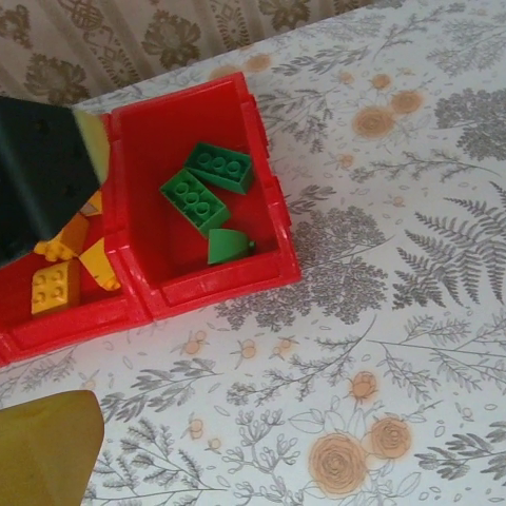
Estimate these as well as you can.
Coming at the green lego seen at (221, 168) from the side opposite the gripper: is that from the left or right in the image?
Answer:
left
Which direction should the orange lego seen at (56, 285) be nudged, right or left, to bring it sideways toward the green lego seen at (221, 168) in the picture?
Answer:
right
Were the photo printed and hung upside down on a wall, which of the orange lego seen at (56, 285) or the green lego seen at (221, 168) would be seen nearer the floor?
Answer:
the green lego
Taking the top-left corner as the origin, which would have the maximum y pixel coordinate, the green lego seen at (221, 168) or the orange lego seen at (56, 285)?
Answer:
the orange lego
